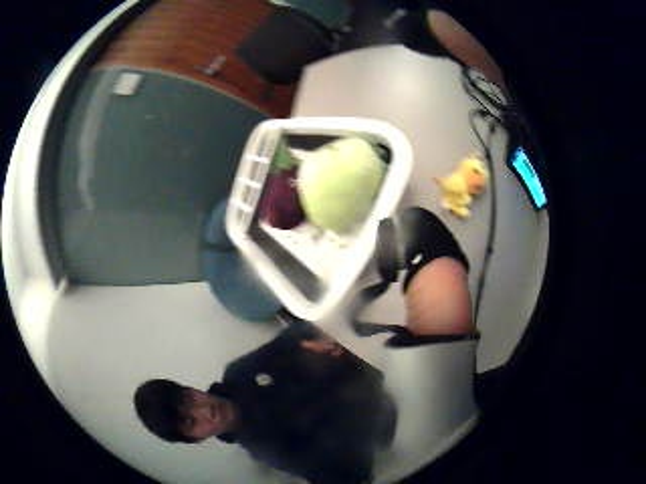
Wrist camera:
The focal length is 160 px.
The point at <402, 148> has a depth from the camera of 12.8 centimeters.
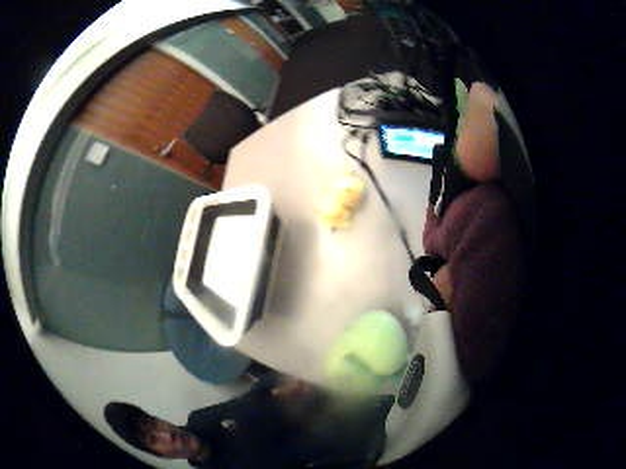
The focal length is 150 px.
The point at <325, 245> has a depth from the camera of 28.7 centimeters.
